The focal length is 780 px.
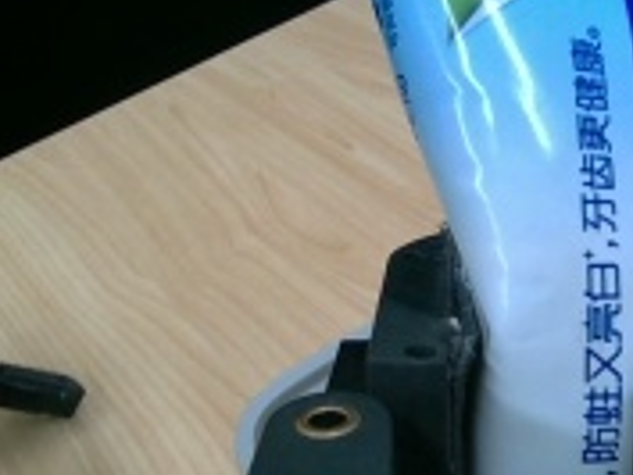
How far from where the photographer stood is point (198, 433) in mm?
376

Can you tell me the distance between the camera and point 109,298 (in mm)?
457

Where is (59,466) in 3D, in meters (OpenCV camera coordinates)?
(-0.117, 0.107, 0.382)

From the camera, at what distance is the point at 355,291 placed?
42.0 cm

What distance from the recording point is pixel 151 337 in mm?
427

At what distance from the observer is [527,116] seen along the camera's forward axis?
77 millimetres

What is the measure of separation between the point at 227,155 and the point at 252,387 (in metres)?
0.19

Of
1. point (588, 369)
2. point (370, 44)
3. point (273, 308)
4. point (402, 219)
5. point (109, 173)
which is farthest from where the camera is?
point (370, 44)

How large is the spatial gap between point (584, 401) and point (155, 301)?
1.265 ft

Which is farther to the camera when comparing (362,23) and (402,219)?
(362,23)

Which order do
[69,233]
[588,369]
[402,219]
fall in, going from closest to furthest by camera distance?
[588,369] < [402,219] < [69,233]

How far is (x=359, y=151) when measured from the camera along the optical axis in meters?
0.51

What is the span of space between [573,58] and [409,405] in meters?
0.04

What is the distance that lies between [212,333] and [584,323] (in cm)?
35.5

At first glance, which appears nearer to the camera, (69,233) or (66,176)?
(69,233)

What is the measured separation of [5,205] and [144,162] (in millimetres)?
89

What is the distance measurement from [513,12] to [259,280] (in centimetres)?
36.9

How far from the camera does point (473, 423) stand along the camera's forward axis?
8.4 cm

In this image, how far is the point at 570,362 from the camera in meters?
0.08

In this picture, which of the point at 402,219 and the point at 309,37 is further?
the point at 309,37

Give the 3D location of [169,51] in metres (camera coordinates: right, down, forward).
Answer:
(-0.145, -0.191, 0.854)

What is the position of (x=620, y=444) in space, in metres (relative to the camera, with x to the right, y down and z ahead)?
(0.032, 0.022, 0.077)

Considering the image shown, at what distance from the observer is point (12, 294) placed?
0.48 metres
